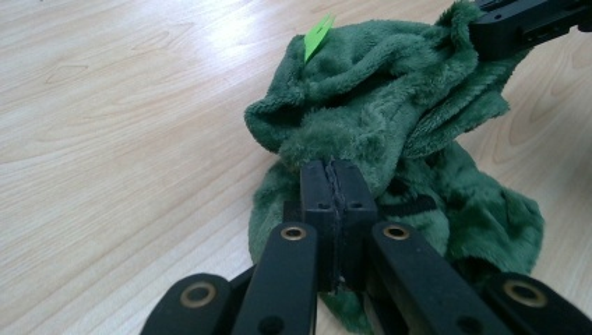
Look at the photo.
Along the viewing direction, how far away is the green fleece garment @ column 391, row 131?
about 13.2 cm
Estimate the distance between the camera and the spot at column 178, row 226.
about 18.5 cm
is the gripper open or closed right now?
it looks closed, with the two fingertips together.
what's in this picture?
a crumpled, fuzzy dark green cloth with a bright green tag sits on a light wood-grain surface, with black gripper fingers in front of it and another black robotic-looking part at the top right.
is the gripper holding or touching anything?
its fingertips are right at a fuzzy green cloth and look to be touching or pinching it.
which one closer to camera, the spot at column 232, row 24 or the spot at column 359, row 34?
the spot at column 359, row 34
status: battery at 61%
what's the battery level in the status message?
the battery is at 61%.
